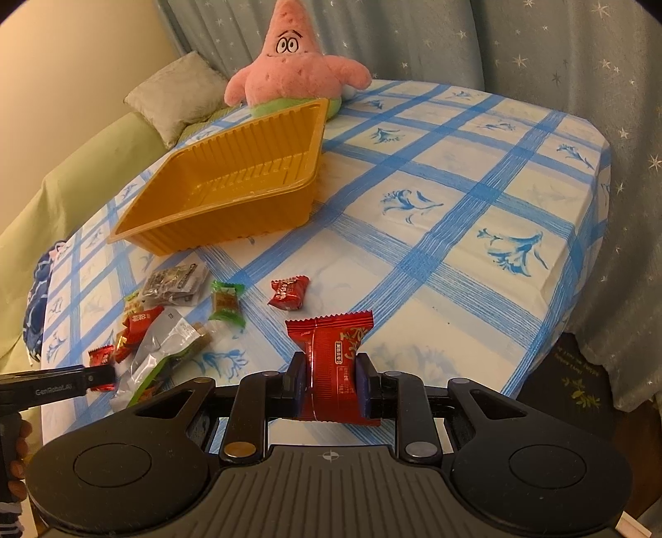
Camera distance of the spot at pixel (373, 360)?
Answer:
approx. 198mm
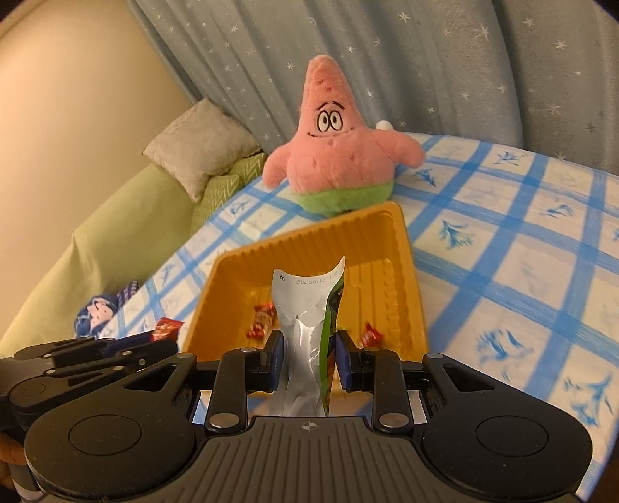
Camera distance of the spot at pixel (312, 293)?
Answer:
approx. 149mm
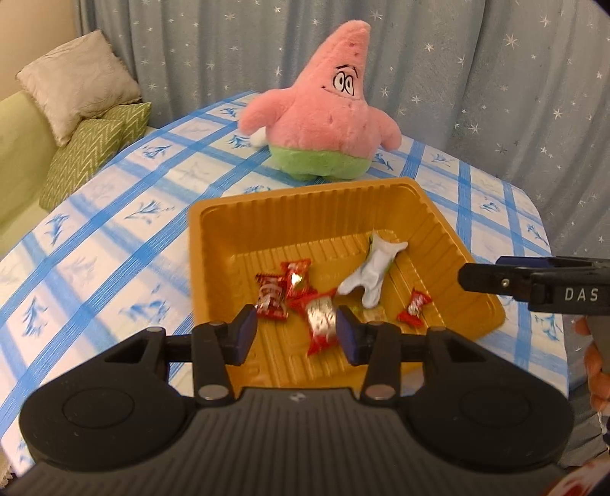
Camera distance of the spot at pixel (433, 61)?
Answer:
approx. 452mm
